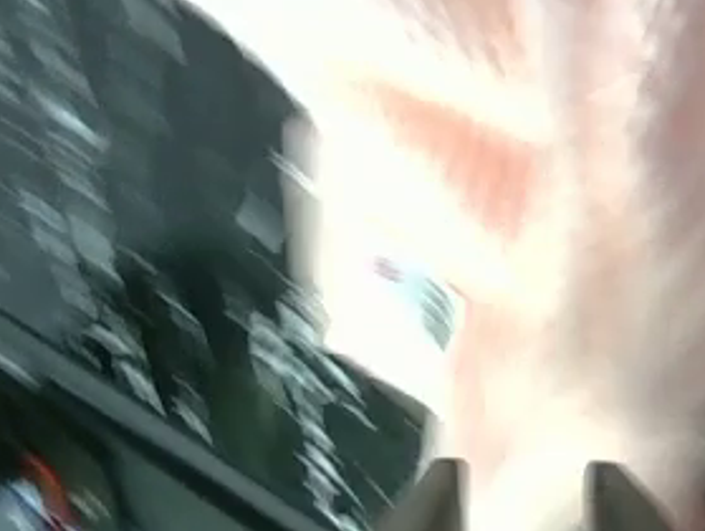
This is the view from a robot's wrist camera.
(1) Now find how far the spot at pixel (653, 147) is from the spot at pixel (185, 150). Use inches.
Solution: Approx. 9.0 in
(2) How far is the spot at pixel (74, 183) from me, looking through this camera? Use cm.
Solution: Approx. 41.7 cm
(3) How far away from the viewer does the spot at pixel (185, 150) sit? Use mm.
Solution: Approx. 350 mm
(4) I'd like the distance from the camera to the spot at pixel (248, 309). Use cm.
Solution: Approx. 36.5 cm
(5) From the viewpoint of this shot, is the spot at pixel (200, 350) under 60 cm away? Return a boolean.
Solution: True
